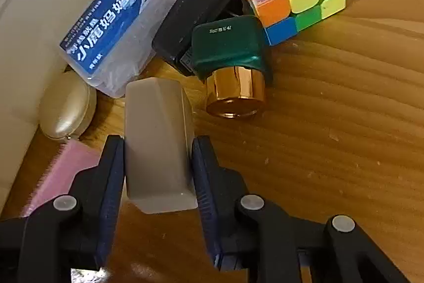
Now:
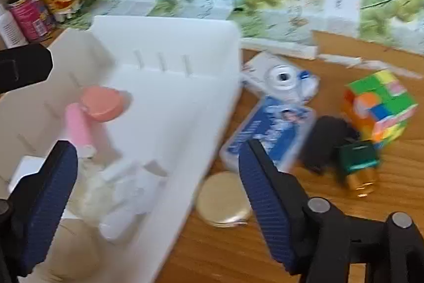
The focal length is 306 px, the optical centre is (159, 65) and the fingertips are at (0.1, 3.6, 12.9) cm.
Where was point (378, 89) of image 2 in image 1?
out of view
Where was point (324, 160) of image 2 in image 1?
[178, 49]
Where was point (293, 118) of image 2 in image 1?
out of view
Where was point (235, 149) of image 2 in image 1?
[67, 43]
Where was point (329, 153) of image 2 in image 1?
[186, 39]
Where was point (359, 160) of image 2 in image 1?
[217, 52]
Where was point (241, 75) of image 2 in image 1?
out of view
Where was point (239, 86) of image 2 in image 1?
out of view
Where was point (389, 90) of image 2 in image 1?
out of view
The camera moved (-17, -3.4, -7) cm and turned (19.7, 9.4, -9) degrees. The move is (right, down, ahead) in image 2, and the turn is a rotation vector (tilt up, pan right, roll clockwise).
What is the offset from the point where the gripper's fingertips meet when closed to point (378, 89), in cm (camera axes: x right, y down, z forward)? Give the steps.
Same point in image 1: out of view, so can't triangulate
Estimated depth ≈ 23.4 cm
Right of the camera ≈ 20.7 cm
Down from the camera ≈ 2.2 cm
From the fingertips = (right, down, depth) − fingertips = (20.7, 2.2, 23.4) − (0.1, 3.6, 12.9) = (20.6, -1.4, 10.5) cm
Between the fingers? no
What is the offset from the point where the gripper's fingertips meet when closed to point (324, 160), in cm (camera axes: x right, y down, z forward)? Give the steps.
Same point in image 1: (178, 49)
Lens distortion: too large to triangulate
Estimated depth ≈ 23.5 cm
Right of the camera ≈ 14.7 cm
Down from the camera ≈ 8.4 cm
From the fingertips = (right, down, depth) − fingertips = (14.7, 8.4, 23.5) − (0.1, 3.6, 12.9) = (14.6, 4.8, 10.6) cm
Between the fingers? no
